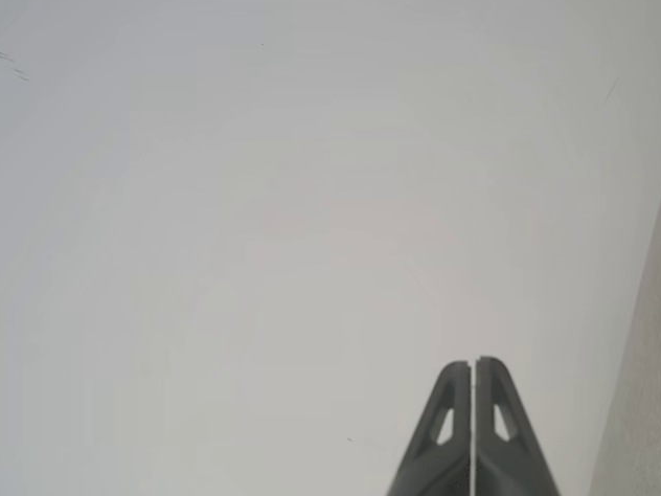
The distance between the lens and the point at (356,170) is 51.8 cm.
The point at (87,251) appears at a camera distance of 59.7 cm.
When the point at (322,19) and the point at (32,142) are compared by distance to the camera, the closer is the point at (322,19).
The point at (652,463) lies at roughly 31.8 cm from the camera.
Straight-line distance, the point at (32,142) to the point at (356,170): 30.6 cm.
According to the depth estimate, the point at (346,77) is 49.6 cm from the camera.
